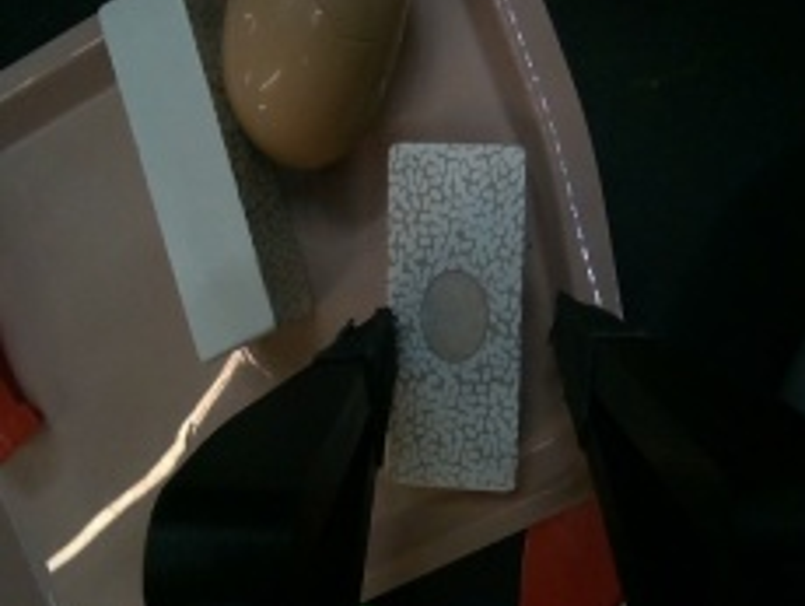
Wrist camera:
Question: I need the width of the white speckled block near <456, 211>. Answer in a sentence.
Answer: The white speckled block near <456, 211> measures 3.1 cm across.

